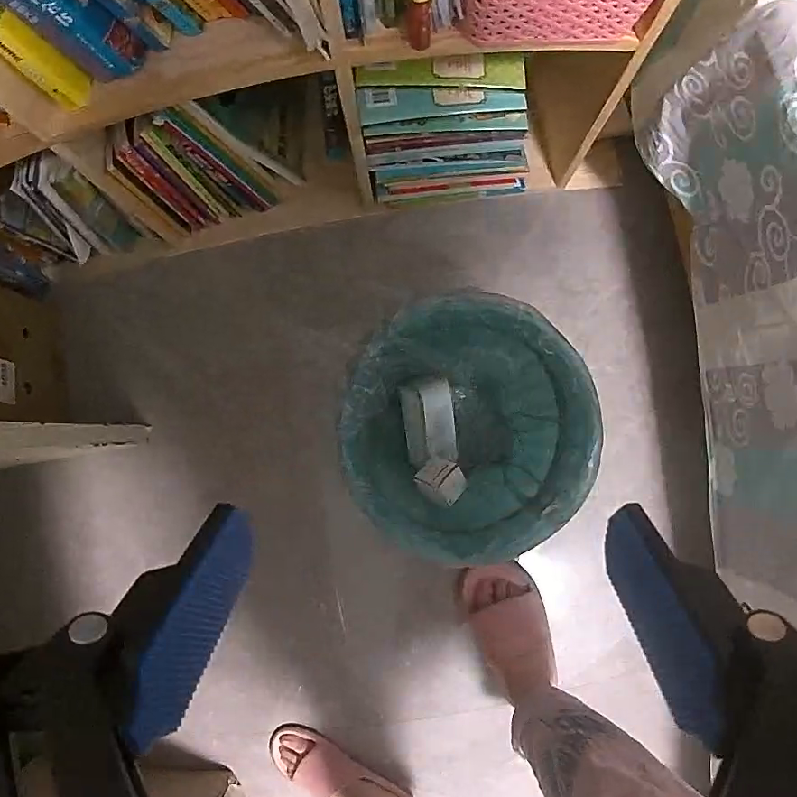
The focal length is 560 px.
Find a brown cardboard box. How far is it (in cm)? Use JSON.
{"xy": [7, 348], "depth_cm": 58.3}
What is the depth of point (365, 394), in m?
0.507
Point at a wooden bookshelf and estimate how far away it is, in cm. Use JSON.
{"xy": [246, 60], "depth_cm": 41.4}
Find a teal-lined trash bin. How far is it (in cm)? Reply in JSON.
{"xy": [472, 430], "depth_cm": 69.0}
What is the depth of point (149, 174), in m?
0.573
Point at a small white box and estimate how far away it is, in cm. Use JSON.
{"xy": [442, 481], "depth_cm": 65.0}
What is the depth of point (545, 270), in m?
0.797
